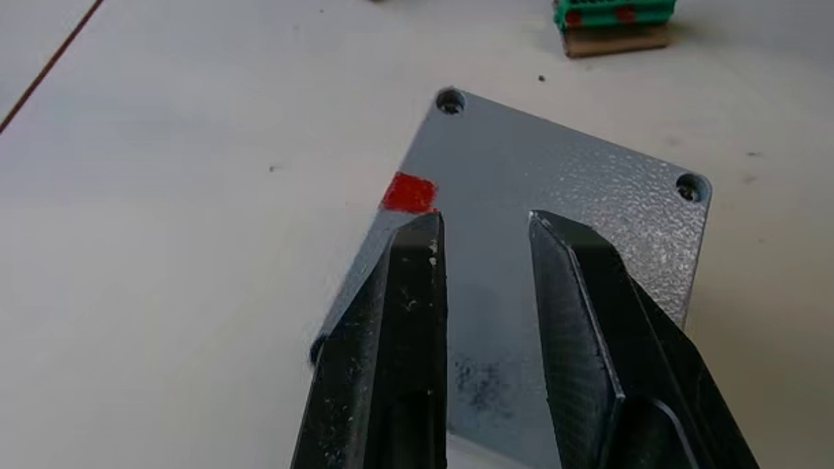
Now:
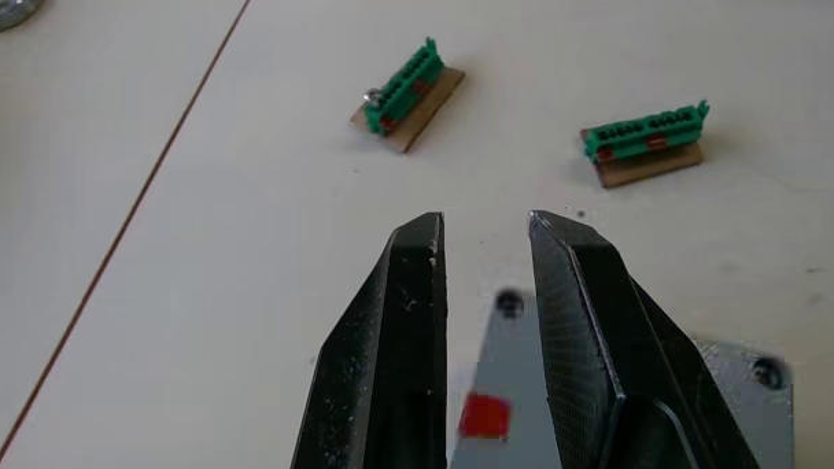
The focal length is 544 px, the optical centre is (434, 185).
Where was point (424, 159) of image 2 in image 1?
[393, 10]
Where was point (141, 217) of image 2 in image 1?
[92, 30]
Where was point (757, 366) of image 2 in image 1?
[680, 185]
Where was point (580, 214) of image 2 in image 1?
[541, 79]
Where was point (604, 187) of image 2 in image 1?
[567, 56]
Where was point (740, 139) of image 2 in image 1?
[707, 29]
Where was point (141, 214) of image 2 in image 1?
[93, 27]
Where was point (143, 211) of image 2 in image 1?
[94, 25]
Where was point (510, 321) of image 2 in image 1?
[452, 122]
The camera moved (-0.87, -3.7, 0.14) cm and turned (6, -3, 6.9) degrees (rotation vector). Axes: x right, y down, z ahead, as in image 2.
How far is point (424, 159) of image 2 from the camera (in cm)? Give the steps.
In image 1: (393, 10)
Lens distortion: small
Corrected for the turn = (393, 10) rotated by (-6, 3, -6.9) degrees = (406, 76)
Parallax in y = 76 - 159 = -83 px
Pixels from centre = 76 - 185 = -109 px
Depth = (focal length * move down - pixels from centre * move ahead) / parallax = (544 * (-3.7) - (-109) * 0.14) / (-83) = (-2012.8 - (-15.26)) / (-83) = -1997.54 / (-83) = 24.1 cm
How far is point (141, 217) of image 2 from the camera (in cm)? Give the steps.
In image 1: (92, 30)
Lens distortion: small
Corrected for the turn = (92, 30) rotated by (-6, 3, -6.9) degrees = (125, 132)
Parallax in y = 132 - 217 = -85 px
Pixels from centre = 132 - 185 = -53 px
Depth = (focal length * move down - pixels from centre * move ahead) / parallax = (544 * (-3.7) - (-53) * 0.14) / (-85) = (-2012.8 - (-7.42)) / (-85) = -2005.38 / (-85) = 23.6 cm
